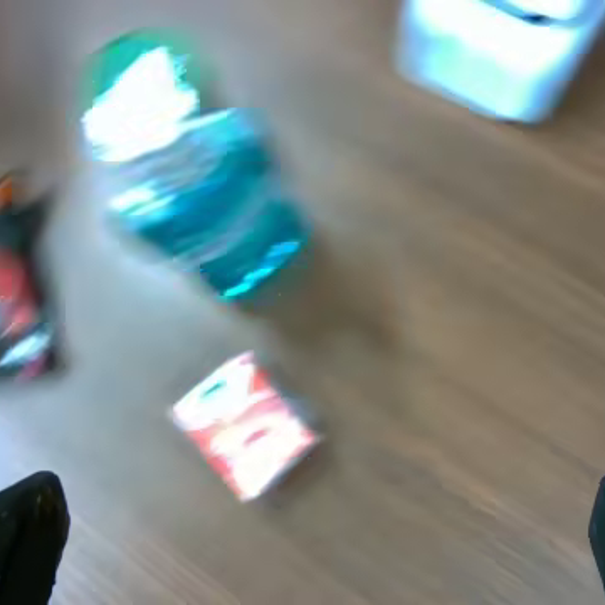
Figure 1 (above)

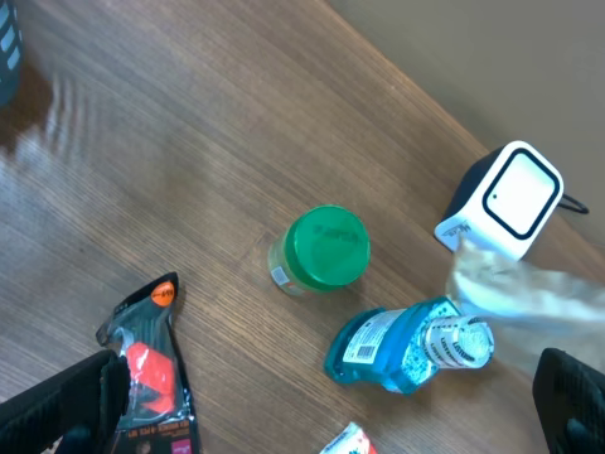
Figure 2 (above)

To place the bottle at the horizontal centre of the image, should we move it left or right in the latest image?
left
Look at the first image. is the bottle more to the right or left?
left
